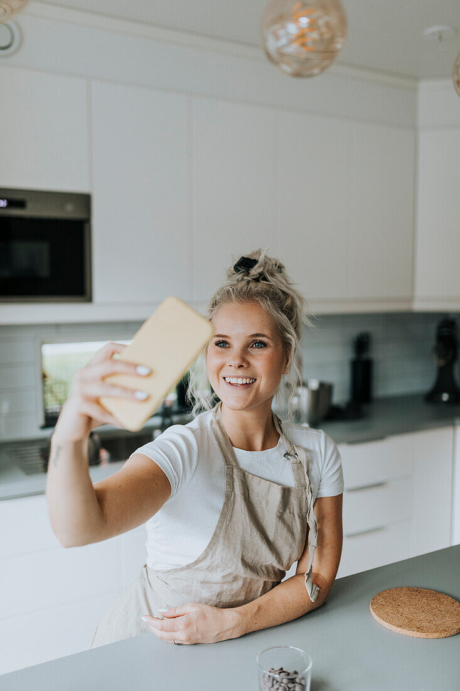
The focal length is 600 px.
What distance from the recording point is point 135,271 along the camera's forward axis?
8.09ft

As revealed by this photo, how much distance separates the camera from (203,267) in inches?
103

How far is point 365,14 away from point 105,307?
1.50m

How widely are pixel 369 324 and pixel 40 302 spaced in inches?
78.6

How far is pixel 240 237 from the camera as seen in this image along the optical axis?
271 centimetres

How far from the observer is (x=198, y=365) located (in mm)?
1664

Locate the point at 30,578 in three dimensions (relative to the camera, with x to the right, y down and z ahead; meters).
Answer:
(-0.69, 0.80, 2.08)

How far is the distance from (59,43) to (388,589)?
84.2 inches

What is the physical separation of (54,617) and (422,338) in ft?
8.72

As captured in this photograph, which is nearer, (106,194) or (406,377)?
(106,194)

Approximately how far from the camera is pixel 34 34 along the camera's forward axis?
2201 mm

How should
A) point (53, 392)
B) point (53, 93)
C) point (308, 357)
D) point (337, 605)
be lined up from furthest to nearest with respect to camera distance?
point (308, 357) > point (53, 392) > point (53, 93) > point (337, 605)

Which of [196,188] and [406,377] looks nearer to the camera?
[196,188]

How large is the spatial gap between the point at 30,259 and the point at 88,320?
329mm

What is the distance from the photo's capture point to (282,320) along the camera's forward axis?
1.39 m

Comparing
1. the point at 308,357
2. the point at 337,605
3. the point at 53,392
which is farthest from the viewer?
the point at 308,357

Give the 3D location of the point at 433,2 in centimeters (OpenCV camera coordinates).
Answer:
(74, -124, 218)

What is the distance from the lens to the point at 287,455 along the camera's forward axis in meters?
1.40

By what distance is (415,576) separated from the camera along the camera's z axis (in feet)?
4.51

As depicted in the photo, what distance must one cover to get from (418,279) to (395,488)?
112 centimetres

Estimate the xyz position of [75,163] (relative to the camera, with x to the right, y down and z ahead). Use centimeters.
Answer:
(-59, -70, 231)

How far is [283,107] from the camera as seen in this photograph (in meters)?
2.76

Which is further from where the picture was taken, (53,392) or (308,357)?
(308,357)
